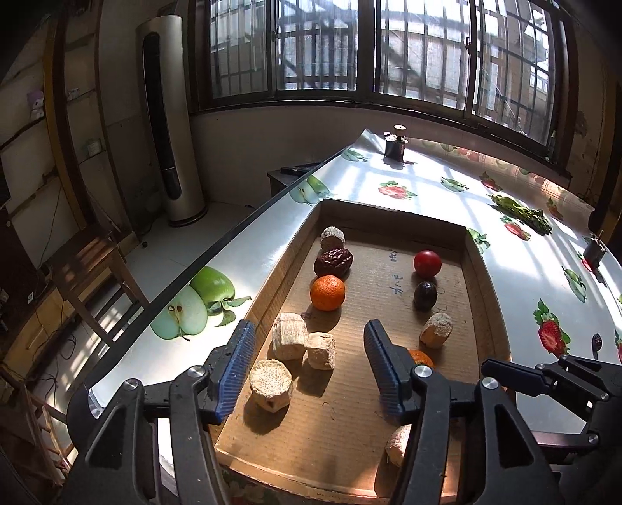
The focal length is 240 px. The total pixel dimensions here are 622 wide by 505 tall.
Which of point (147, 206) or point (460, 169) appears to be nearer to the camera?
point (460, 169)

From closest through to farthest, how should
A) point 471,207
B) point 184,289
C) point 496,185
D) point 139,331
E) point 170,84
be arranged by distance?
1. point 139,331
2. point 184,289
3. point 471,207
4. point 496,185
5. point 170,84

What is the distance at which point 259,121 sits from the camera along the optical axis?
4.386ft

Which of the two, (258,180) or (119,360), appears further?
(258,180)

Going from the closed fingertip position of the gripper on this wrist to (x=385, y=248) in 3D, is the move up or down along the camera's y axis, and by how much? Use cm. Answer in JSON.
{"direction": "up", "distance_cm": 5.1}

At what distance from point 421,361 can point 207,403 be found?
5.37 inches

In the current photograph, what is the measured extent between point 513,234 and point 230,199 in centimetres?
190.6

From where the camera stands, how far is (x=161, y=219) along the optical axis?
1.81m

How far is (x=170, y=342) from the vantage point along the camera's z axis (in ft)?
0.56

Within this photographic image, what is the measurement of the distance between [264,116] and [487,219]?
1420mm

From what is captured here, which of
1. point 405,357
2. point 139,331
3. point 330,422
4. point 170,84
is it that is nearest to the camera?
point 405,357

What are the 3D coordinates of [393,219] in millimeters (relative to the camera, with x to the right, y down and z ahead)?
(105, -53, 285)

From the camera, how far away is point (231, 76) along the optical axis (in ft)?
4.53

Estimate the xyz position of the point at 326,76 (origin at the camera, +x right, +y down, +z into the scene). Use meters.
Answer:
(0.103, -1.140, 1.144)

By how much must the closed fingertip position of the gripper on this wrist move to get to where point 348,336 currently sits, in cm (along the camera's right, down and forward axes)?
(3.2, 2.7, 5.8)

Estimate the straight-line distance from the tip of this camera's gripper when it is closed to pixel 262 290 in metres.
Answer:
0.07

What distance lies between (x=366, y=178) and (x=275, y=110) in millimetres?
1152

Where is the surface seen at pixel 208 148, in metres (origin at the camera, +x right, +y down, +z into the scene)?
(-0.790, -0.884, 1.601)

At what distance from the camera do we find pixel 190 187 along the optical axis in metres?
1.62

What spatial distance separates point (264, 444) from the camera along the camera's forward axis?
12.2cm

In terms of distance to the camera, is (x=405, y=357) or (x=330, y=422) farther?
(x=330, y=422)

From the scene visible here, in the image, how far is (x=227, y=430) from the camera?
127mm

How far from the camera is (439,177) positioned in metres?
0.50

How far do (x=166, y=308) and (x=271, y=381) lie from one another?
0.389ft

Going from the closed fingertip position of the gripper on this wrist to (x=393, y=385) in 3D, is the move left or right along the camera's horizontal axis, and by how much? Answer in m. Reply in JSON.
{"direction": "right", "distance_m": 0.028}

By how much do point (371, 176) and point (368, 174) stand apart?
0.01 metres

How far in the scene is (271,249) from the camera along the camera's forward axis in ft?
0.87
